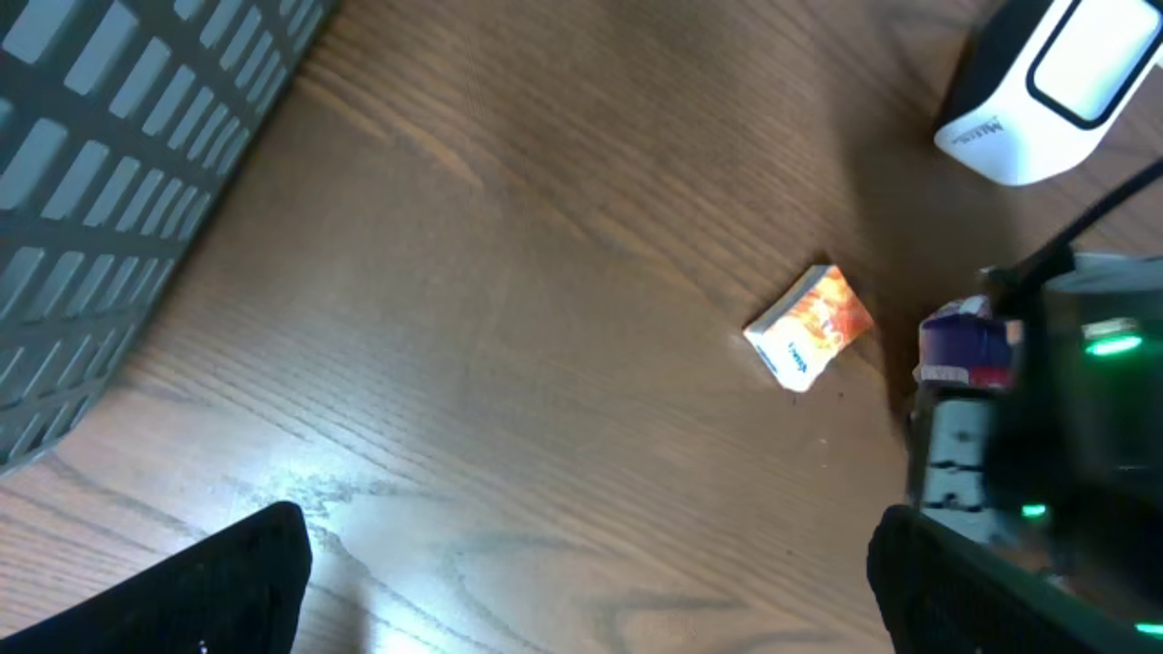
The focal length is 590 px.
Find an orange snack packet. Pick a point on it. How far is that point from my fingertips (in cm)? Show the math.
Where the fingertips would meet: pixel (579, 537), depth ≈ 9.5 cm
Orange snack packet: pixel (818, 318), depth ≈ 38.3 cm
Ahead = object depth − fingertip depth = 38.3 − 9.5 = 28.8 cm
Right of the fingertips ≈ 15.2 cm
Down from the fingertips ≈ -4.0 cm
Straight-line distance = √(ahead² + right² + down²) = √(28.8² + 15.2² + (-4.0)²) = 32.8 cm
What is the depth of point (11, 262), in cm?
18.8
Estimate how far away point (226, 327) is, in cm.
33.5
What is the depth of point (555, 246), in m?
0.377
